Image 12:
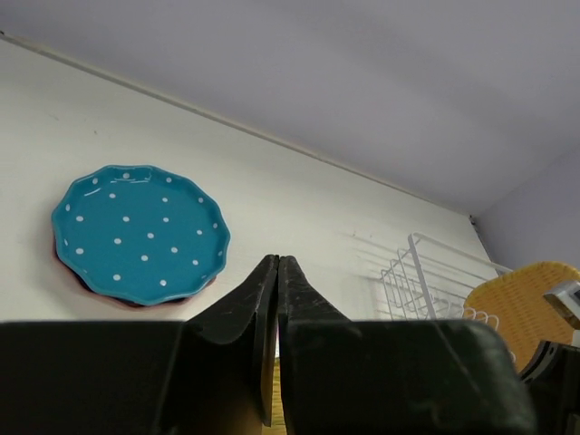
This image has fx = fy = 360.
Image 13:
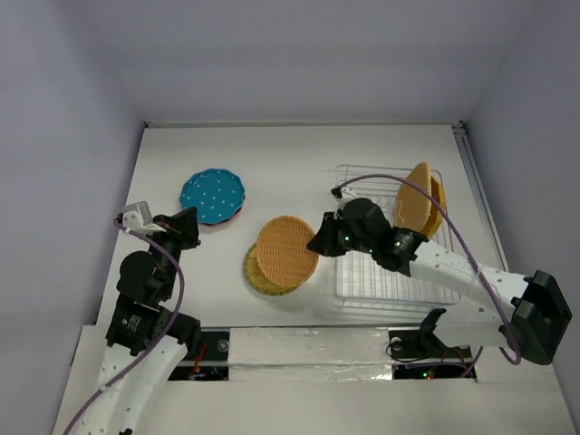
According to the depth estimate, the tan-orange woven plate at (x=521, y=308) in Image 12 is 555 mm from the camera.
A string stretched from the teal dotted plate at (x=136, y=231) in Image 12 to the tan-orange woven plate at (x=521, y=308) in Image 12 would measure 577 mm.
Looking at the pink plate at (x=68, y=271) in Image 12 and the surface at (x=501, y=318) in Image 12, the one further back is the surface at (x=501, y=318) in Image 12.
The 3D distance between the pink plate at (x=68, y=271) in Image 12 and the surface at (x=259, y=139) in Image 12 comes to 443 mm.
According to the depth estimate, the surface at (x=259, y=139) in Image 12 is 716 mm from the camera.
